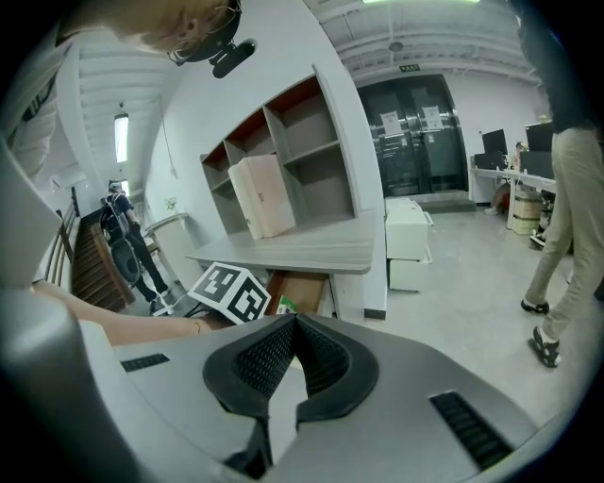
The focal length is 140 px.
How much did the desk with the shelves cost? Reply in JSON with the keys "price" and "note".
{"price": null, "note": "The photo can't show what the desk cost."}

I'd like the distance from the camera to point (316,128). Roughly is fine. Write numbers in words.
Fifty-two centimetres.

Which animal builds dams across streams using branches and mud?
The beaver.

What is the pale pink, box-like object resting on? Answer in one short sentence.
It is resting on the desk, in front of the shelves.

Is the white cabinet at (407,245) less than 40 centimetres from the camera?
No.

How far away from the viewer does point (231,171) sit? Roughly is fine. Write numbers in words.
Fifty-two centimetres.

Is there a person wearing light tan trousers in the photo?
Yes, on the right side.

